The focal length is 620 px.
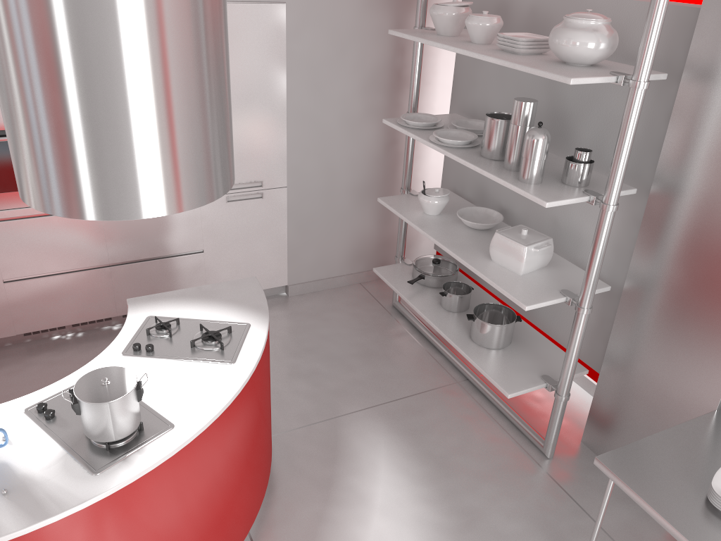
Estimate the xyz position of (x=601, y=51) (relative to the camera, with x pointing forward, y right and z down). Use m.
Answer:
(2.58, 1.00, -0.90)

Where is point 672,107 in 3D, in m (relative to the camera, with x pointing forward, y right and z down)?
(2.67, 1.34, -0.70)

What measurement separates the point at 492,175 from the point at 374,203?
5.98 ft

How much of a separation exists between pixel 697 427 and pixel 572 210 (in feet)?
4.08

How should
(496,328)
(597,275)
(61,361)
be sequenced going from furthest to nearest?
(61,361) → (496,328) → (597,275)

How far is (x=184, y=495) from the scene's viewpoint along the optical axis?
7.00 ft

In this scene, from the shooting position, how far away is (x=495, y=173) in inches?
116

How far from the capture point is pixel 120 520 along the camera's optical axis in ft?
6.34

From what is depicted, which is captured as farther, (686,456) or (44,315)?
(44,315)

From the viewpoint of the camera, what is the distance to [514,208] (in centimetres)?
372

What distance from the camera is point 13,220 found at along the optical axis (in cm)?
361

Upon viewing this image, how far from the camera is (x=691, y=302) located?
8.76 feet

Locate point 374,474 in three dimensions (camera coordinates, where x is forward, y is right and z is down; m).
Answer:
(3.14, 0.07, 1.03)

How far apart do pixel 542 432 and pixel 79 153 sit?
282cm

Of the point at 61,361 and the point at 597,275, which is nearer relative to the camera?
the point at 597,275

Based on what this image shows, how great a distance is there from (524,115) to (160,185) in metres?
1.80

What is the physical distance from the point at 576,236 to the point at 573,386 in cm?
108

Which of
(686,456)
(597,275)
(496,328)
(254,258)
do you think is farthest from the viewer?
(254,258)

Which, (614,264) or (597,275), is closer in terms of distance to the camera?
(597,275)

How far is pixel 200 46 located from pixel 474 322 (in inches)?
89.7

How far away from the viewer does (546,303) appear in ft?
9.58

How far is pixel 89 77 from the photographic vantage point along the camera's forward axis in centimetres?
154

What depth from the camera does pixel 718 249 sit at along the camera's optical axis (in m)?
2.52
